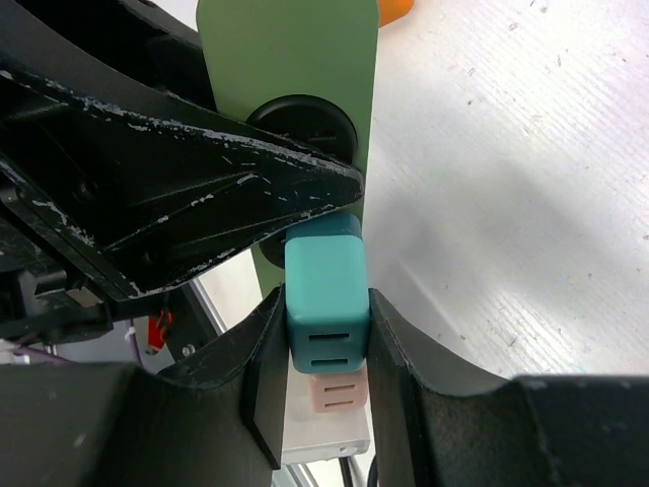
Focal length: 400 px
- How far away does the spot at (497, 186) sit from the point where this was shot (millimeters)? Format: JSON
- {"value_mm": 234}
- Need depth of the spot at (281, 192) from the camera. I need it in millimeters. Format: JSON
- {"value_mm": 121}
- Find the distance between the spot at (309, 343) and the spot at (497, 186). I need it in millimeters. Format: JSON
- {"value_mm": 164}
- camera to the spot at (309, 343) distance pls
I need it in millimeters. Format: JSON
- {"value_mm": 128}
